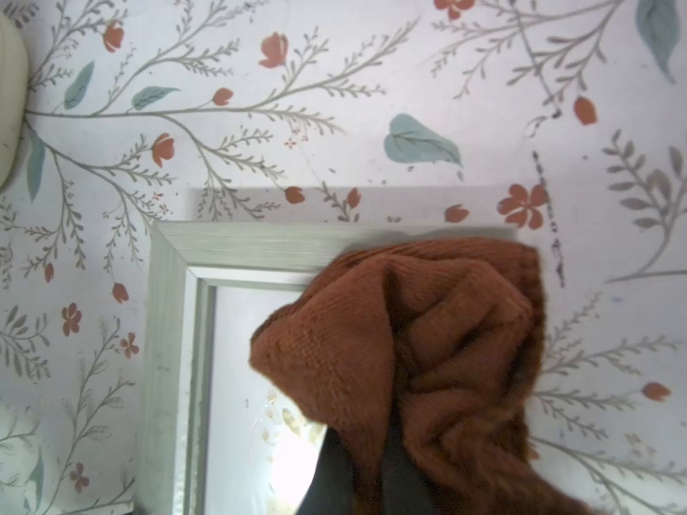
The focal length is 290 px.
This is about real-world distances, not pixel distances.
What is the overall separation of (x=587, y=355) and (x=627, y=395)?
16 mm

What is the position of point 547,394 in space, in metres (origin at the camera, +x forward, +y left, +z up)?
(0.097, -0.072, -0.045)

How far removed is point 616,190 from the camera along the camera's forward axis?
9.1cm

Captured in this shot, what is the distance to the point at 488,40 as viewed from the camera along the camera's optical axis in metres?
0.106

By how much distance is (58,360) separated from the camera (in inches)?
7.09

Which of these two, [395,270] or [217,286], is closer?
[395,270]

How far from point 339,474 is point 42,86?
26.6 centimetres

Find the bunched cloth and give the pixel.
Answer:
(426,356)

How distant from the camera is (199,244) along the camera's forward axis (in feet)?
0.478

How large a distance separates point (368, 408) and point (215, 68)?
16.2 cm

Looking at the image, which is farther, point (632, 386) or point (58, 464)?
point (58, 464)

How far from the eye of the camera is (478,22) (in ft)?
0.352

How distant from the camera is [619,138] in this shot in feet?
0.298

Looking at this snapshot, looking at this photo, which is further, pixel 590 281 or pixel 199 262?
pixel 199 262

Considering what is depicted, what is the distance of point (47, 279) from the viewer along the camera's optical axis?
185 millimetres

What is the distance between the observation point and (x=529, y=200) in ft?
0.328

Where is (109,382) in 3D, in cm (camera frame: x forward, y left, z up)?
(16.6, 12.5, -6.2)

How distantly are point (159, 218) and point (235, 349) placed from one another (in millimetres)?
76
